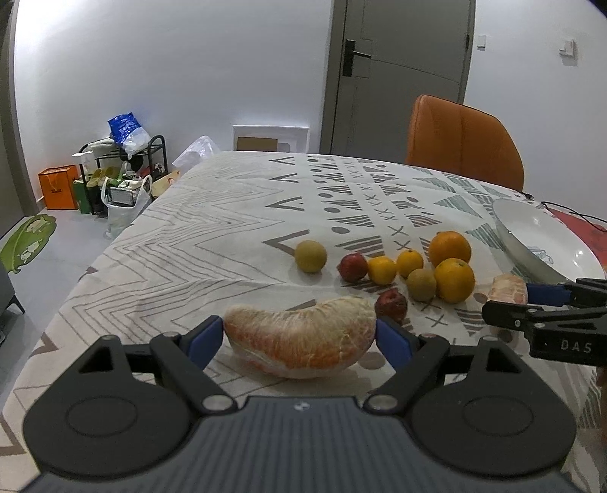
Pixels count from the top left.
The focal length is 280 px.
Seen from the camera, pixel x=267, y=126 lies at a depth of 151.4 centimeters.
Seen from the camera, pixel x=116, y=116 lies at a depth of 128.5 centimeters.
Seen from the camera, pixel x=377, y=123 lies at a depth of 151.6 centimeters.
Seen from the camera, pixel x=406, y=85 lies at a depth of 136.7 centimeters.
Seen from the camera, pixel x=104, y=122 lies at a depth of 142.9 centimeters.
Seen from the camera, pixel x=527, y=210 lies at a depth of 33.0 centimeters.
